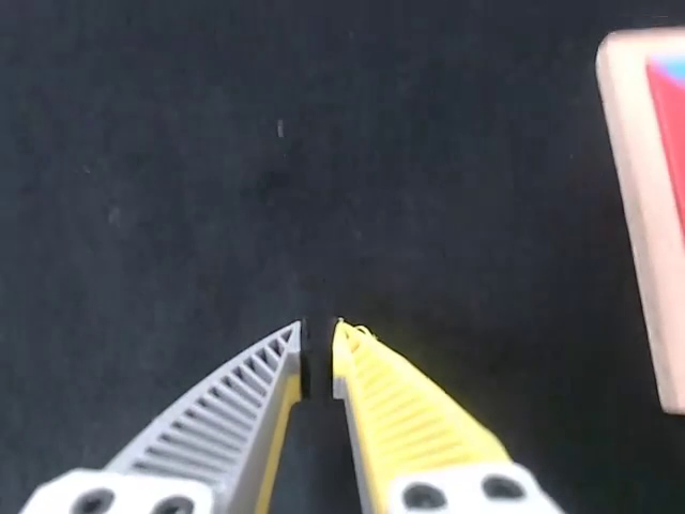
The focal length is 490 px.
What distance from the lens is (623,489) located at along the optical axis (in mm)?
134

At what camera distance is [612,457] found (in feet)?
0.45

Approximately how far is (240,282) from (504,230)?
0.282 ft

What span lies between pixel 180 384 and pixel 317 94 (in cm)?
10.8

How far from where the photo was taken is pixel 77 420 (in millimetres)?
151

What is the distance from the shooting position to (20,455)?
5.89 inches

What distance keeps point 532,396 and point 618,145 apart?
85mm

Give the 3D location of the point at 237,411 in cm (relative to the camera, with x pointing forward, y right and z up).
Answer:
(9.3, -1.8, -3.1)

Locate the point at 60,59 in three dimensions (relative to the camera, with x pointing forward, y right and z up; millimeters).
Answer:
(188, -104, 73)

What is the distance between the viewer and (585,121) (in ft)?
0.53

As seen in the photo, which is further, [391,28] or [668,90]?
[391,28]

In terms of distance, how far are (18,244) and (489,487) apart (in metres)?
0.17

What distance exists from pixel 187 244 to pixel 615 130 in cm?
14.5

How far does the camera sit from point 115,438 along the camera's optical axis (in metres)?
0.15

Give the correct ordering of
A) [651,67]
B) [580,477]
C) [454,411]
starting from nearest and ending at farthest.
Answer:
1. [454,411]
2. [580,477]
3. [651,67]

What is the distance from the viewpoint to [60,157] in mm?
176

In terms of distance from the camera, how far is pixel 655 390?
0.457 feet

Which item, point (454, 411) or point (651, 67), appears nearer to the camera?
point (454, 411)

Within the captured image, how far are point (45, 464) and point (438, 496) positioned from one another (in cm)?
13.1

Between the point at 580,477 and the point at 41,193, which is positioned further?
the point at 41,193

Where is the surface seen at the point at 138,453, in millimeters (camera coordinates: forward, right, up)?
(82, -32, -34)

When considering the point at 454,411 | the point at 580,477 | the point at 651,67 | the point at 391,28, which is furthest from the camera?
the point at 391,28

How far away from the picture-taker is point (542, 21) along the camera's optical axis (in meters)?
0.17
